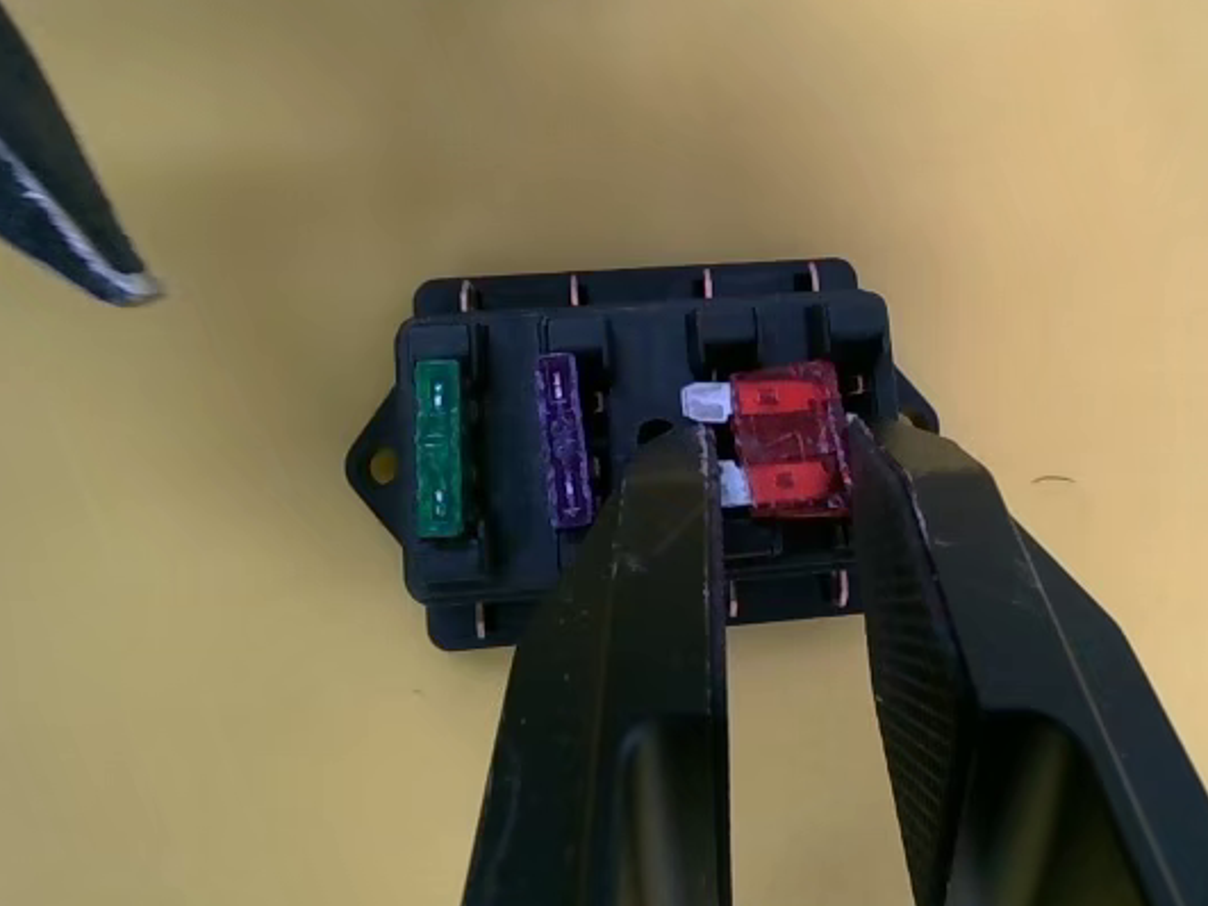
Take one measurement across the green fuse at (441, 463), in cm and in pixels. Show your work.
Real size ~ 2.1 cm
Edges: (441, 360), (441, 538)
Apparent size = 538 - 360 = 178 px
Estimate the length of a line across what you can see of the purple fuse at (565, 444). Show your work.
Real size ~ 2.1 cm
Edges: (554, 353), (576, 527)
Apparent size = sqrt((576 - 554)**2 + (527 - 353)**2) = 175 px
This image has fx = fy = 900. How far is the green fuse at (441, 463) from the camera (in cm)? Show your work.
Distance = focal length * real size / apparent size = 900 * 2.1 / 178 = 10.6 cm
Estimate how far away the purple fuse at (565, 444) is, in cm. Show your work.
Distance = focal length * real size / apparent size = 900 * 2.1 / 175 = 10.8 cm
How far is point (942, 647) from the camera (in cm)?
6.1
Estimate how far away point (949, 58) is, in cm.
14.3
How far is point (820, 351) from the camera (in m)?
0.117
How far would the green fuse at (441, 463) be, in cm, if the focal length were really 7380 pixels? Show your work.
Distance = focal length * real size / apparent size = 7380 * 2.1 / 178 = 87.1 cm
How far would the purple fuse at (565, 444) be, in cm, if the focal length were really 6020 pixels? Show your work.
Distance = focal length * real size / apparent size = 6020 * 2.1 / 175 = 72.2 cm
